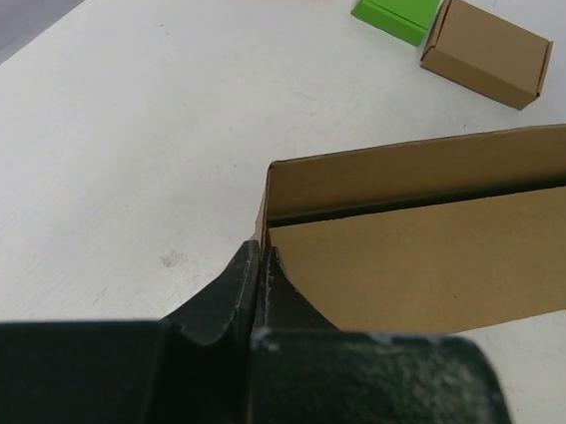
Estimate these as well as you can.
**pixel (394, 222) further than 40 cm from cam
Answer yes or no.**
No.

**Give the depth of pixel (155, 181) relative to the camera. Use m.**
0.366 m.

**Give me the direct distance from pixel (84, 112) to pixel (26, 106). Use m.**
0.054 m.

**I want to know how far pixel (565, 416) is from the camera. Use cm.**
36.2 cm.

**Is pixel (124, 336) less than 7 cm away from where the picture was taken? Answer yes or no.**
Yes.

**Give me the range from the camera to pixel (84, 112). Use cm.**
37.4 cm.

